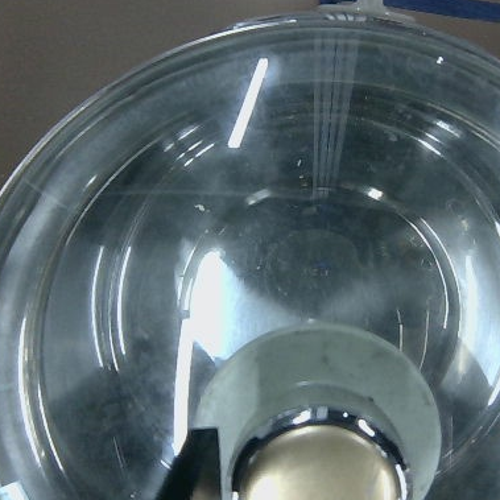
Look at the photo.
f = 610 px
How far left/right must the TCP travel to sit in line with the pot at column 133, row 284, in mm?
Something like 82 millimeters left.

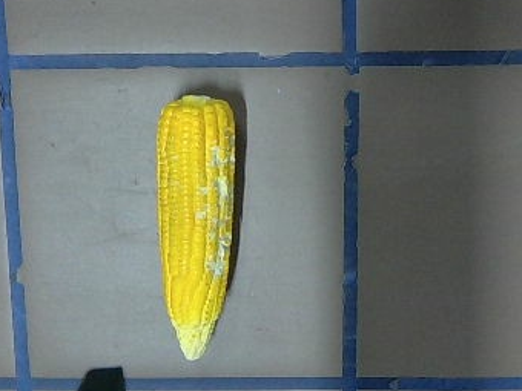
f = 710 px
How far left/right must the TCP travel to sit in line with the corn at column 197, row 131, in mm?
Something like 66 millimeters left.

